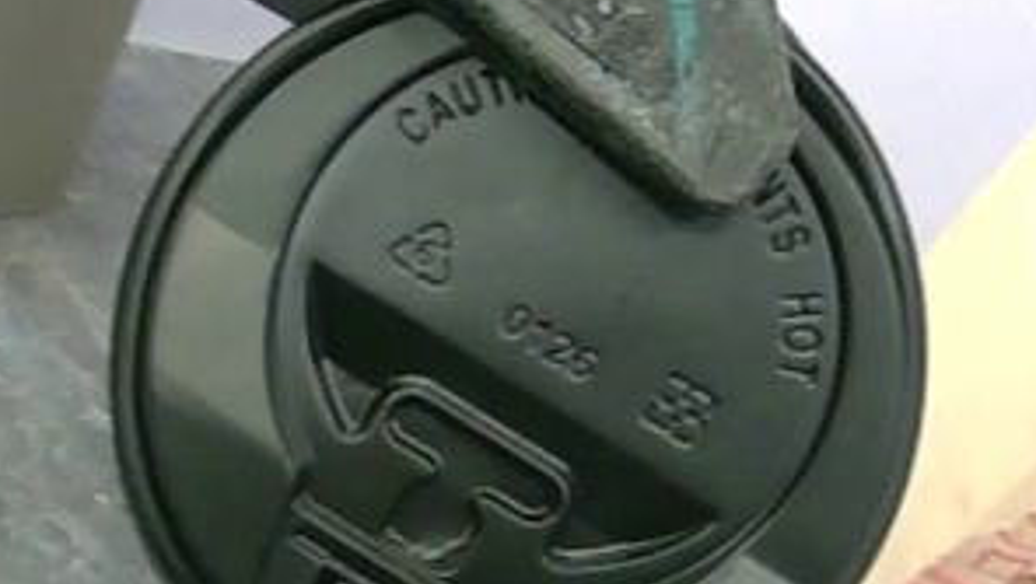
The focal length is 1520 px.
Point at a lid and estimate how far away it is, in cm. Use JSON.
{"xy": [526, 396], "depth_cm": 15.7}
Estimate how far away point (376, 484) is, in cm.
15.9
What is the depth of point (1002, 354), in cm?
52.3
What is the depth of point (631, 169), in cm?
14.9
